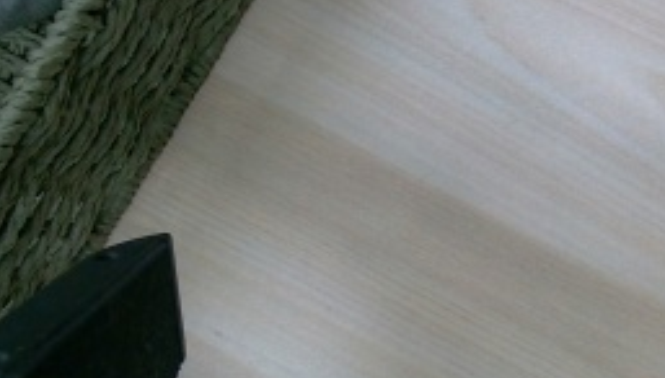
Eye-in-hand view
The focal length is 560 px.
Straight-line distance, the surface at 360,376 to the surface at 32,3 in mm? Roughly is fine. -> ~144 mm
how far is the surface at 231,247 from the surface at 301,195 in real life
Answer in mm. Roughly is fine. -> ~29 mm
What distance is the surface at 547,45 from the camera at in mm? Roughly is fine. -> ~183 mm
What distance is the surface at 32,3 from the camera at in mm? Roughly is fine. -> ~165 mm
